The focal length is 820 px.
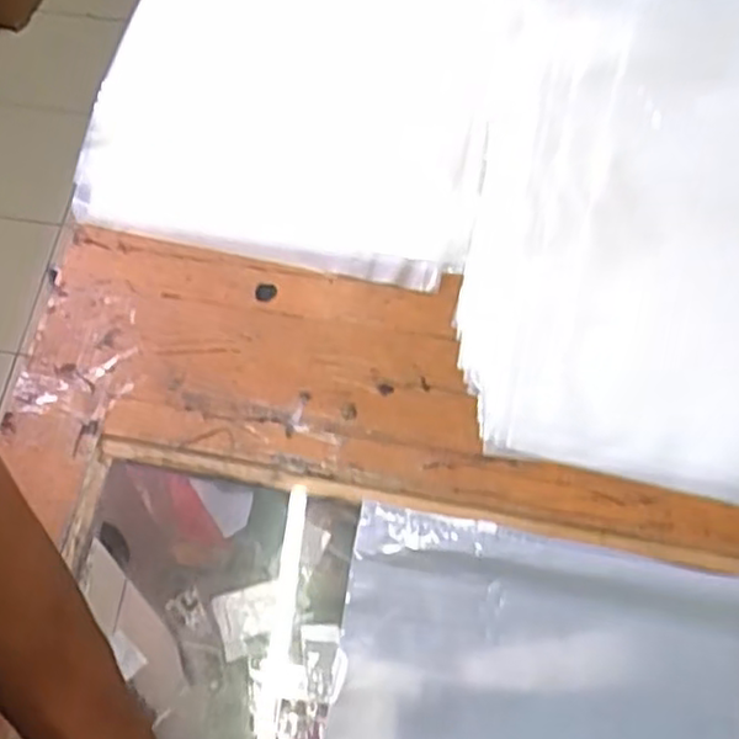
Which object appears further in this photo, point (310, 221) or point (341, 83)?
point (310, 221)

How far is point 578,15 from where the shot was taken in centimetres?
73.3

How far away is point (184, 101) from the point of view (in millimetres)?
927

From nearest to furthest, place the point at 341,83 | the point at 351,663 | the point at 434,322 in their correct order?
the point at 351,663, the point at 434,322, the point at 341,83

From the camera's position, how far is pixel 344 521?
0.895 metres

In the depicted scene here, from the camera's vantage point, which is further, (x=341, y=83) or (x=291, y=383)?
(x=341, y=83)

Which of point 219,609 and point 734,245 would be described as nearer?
point 219,609

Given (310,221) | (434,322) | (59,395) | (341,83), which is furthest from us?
(310,221)

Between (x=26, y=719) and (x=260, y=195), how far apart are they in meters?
0.687

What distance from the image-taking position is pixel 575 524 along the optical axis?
1.854 ft

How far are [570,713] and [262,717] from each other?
185 mm

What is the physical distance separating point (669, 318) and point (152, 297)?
38.5cm

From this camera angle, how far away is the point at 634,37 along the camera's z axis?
727 mm

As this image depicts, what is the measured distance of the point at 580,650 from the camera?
1.698 ft

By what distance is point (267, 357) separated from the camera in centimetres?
60.3

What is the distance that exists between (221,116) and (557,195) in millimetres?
426

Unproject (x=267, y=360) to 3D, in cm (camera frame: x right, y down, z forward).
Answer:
(-7.7, -0.6, 60.2)

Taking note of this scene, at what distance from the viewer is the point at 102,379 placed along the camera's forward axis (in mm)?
581

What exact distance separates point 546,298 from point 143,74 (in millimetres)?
565

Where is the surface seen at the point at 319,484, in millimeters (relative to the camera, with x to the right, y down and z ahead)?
(-36, 80, 563)

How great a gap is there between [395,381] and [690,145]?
31.6 centimetres

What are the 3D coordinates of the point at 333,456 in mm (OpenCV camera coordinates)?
(-27, 60, 566)

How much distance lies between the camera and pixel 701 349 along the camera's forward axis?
0.619m
